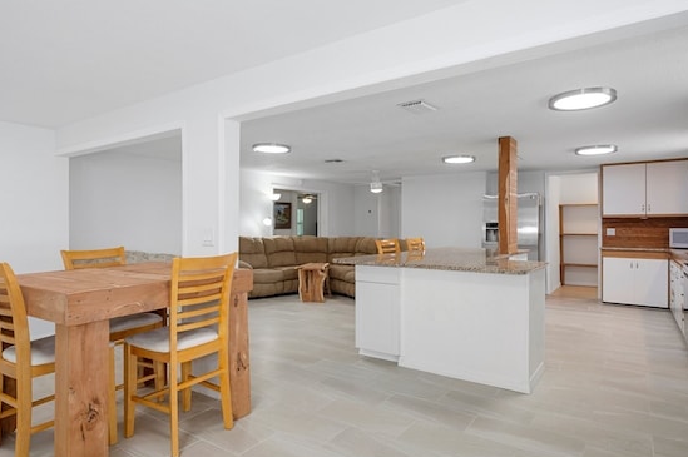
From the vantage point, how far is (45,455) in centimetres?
226

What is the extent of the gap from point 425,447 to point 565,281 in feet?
24.1

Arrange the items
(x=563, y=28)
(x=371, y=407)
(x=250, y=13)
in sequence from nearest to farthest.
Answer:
(x=563, y=28)
(x=250, y=13)
(x=371, y=407)

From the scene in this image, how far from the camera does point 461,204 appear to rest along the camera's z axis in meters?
8.11

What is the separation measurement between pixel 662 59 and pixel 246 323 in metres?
3.12

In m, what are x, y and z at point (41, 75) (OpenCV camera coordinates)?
(-2.15, -1.09, 3.07)

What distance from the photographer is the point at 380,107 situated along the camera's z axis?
3.65 metres

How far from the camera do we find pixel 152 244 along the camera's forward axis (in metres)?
6.37

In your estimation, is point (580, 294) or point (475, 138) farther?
point (580, 294)

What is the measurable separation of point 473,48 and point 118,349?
13.2 ft

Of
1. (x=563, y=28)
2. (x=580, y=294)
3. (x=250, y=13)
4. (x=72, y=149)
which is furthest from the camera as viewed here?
(x=580, y=294)

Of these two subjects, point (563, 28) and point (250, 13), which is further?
point (250, 13)

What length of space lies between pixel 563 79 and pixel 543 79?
0.47 feet

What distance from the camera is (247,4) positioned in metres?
2.10

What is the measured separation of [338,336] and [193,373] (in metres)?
1.86

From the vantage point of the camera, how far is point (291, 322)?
17.0ft

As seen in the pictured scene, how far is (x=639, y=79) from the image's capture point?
9.60ft

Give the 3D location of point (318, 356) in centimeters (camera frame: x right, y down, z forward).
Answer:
(-23, 118, 386)

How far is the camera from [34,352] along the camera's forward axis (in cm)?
214

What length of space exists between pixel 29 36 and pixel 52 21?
307 mm

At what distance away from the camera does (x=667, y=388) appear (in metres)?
3.01

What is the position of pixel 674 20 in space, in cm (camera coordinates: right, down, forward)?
(130, -82, 163)

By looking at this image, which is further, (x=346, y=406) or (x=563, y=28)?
(x=346, y=406)
